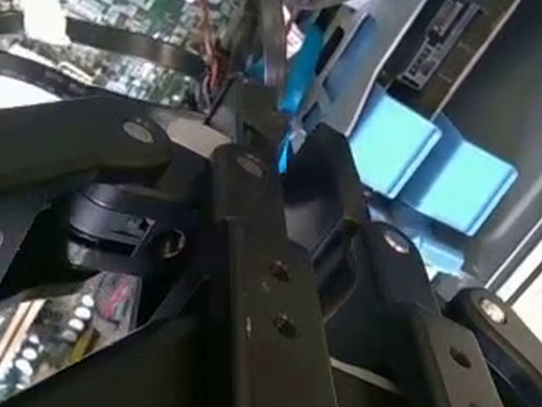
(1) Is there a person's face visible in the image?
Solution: No, there is no person's face visible in the image.
(2) Point 409,384 — depth, in cm? Write numbers in words.
Solution: nine centimetres
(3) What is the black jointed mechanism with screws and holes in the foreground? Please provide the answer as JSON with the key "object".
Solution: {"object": "robotic gripper"}
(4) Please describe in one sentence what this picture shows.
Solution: The picture shows a close view of a black robotic gripper reaching into what appears to be an open computer case, with circuit boards, cables and bright blue parts visible.
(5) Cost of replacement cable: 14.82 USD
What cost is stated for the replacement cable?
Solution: The stated cost of the replacement cable is 14.82 USD.
